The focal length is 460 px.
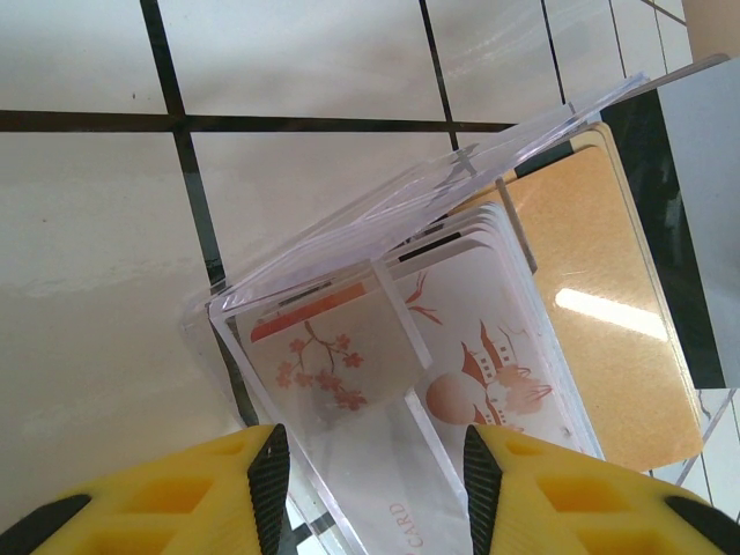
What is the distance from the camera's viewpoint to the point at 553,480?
0.227 feet

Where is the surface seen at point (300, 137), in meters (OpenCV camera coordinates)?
(-0.018, -0.038, 0.122)

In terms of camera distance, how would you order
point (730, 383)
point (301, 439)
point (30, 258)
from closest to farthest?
point (30, 258) < point (301, 439) < point (730, 383)

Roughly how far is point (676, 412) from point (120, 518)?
12.2 centimetres

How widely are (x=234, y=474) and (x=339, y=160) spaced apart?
8.9cm

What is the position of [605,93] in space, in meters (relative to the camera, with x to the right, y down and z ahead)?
(0.141, -0.111, 0.269)

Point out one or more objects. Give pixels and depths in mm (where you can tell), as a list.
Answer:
- credit cards (486, 347): 91 mm
- clear acrylic stand (347, 231)

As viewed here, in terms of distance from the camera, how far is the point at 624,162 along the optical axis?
11.2cm

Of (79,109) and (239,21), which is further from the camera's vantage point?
(239,21)

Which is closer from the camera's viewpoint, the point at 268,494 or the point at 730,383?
the point at 268,494

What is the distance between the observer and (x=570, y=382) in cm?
9.6

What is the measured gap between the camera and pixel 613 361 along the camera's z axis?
11.0 centimetres

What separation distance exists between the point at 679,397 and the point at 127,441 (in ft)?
0.413

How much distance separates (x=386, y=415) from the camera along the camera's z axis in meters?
0.096

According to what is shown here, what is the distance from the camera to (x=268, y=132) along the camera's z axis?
0.381 ft

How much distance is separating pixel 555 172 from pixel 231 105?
0.077m

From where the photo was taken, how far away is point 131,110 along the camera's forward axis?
0.095m

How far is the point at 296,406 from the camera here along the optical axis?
3.89 inches
